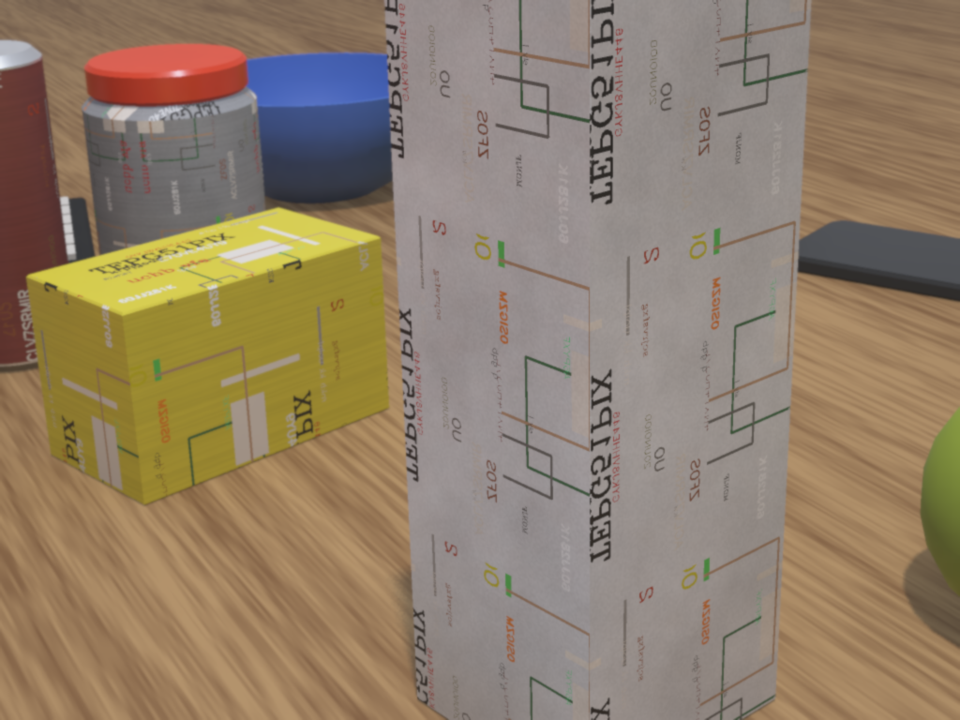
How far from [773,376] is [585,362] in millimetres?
68

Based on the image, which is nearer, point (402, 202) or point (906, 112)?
point (402, 202)

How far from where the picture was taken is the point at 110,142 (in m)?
0.689

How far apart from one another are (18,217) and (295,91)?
36.4 cm

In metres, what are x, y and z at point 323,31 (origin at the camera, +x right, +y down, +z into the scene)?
(-0.145, -0.306, 1.460)

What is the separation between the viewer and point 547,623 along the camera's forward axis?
37.9cm

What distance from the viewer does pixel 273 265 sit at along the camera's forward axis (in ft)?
1.862

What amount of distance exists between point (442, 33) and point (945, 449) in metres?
0.196

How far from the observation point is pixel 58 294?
21.71 inches

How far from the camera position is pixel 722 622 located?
15.85 inches

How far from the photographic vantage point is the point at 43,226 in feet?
2.163

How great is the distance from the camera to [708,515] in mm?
386

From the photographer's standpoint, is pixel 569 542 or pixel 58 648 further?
pixel 58 648

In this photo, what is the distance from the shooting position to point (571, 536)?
0.363m

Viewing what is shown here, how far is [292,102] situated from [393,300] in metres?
0.286

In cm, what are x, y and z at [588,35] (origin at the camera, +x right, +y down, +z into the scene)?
(2.2, -6.6, 31.6)

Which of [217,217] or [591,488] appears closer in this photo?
[591,488]
